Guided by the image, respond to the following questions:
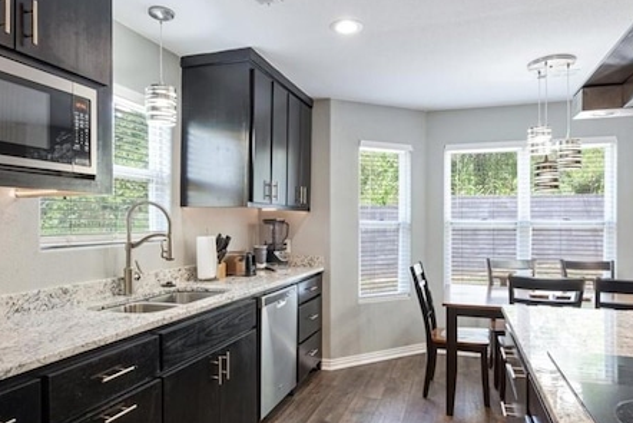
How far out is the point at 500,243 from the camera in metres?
4.40

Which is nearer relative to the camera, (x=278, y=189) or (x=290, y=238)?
(x=278, y=189)

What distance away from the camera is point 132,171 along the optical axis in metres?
2.70

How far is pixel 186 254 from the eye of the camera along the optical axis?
314cm

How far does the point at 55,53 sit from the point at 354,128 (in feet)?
9.73

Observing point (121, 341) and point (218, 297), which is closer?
point (121, 341)

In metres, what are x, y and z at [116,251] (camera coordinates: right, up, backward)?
(-1.13, -0.23, -2.51)

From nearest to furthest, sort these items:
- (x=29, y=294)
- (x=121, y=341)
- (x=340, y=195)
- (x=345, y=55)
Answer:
(x=121, y=341) < (x=29, y=294) < (x=345, y=55) < (x=340, y=195)

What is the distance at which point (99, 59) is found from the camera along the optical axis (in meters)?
1.84

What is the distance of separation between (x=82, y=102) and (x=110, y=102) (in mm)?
173

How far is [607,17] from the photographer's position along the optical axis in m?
2.47

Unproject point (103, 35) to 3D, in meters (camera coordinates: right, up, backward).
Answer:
(-0.88, 0.73, -1.87)

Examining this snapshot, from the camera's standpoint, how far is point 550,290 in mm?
2574

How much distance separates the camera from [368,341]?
4.23m

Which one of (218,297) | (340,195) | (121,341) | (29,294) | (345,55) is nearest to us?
(121,341)

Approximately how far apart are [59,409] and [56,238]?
1.02 m

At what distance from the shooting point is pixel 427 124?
466 cm

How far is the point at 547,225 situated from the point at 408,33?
2591 mm

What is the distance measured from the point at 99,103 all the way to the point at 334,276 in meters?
2.68

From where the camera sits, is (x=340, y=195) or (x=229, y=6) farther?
(x=340, y=195)

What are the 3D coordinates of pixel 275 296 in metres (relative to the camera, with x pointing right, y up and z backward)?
(-0.27, -0.58, -2.97)

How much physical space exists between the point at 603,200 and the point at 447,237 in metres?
1.49

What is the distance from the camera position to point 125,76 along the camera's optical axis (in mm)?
2637
